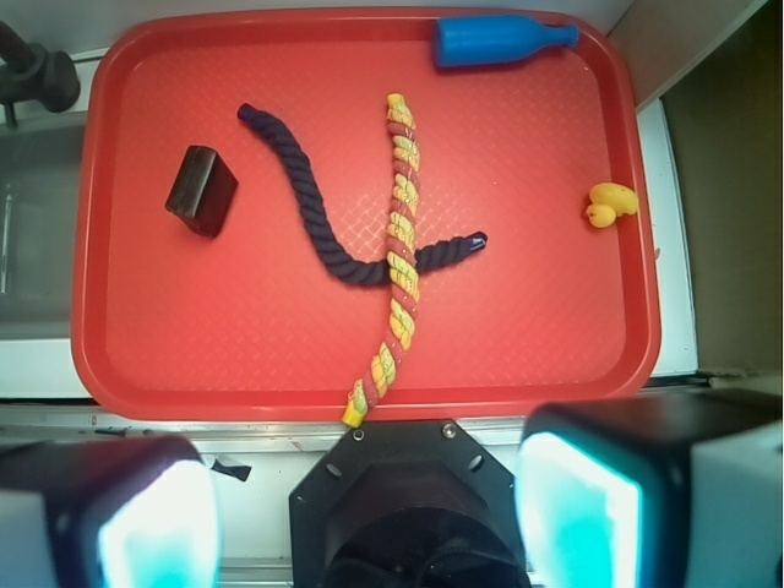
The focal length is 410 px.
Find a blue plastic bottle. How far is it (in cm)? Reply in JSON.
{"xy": [496, 42], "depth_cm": 28.8}
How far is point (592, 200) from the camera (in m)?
0.295
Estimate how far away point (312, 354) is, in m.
0.281
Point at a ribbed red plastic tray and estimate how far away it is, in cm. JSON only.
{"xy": [246, 357], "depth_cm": 27.9}
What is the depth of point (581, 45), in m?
0.310
